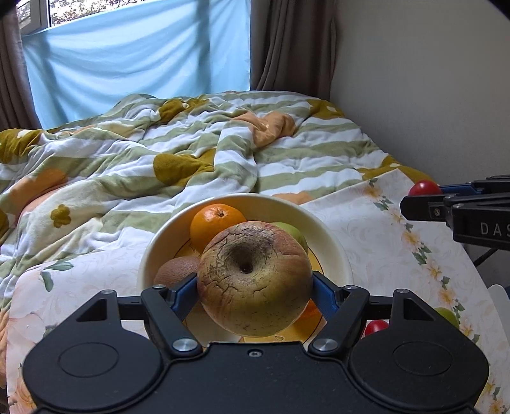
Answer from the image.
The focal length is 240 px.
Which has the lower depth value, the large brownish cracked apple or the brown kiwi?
That would be the large brownish cracked apple.

